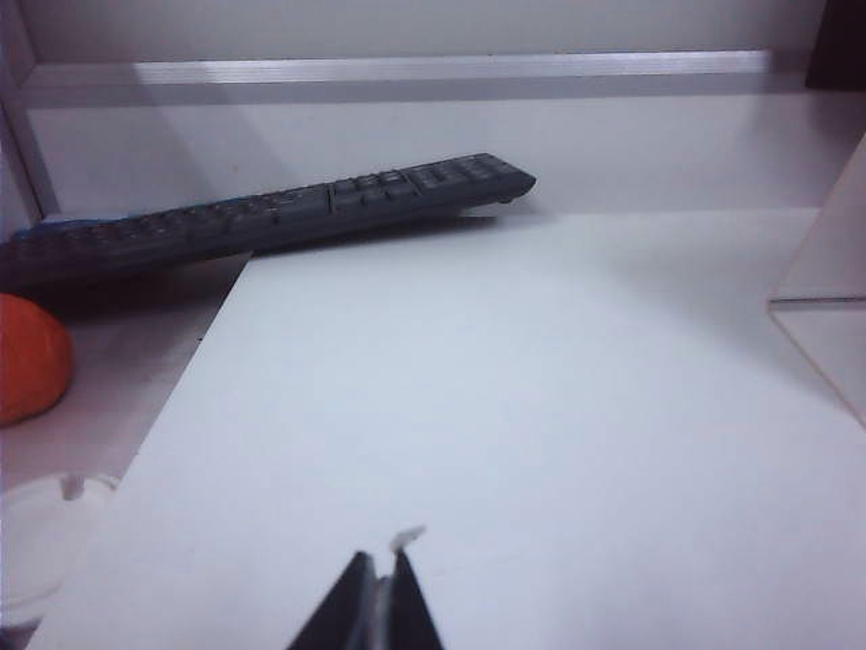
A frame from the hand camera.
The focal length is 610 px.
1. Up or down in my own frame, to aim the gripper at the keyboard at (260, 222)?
Down.
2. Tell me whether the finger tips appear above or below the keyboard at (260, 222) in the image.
Below.
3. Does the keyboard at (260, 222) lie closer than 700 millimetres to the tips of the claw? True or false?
True.
